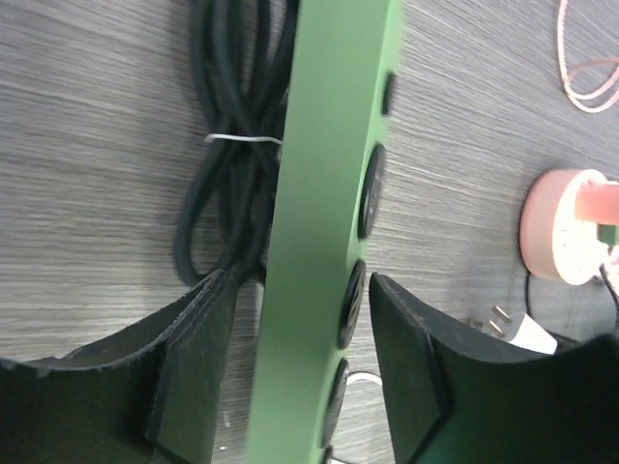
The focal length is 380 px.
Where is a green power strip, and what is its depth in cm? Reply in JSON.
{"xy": [346, 48], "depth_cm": 10.8}
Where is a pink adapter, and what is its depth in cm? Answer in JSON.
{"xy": [568, 200], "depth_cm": 30.2}
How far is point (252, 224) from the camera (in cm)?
18.3
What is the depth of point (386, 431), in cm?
28.1
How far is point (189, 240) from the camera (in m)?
0.18
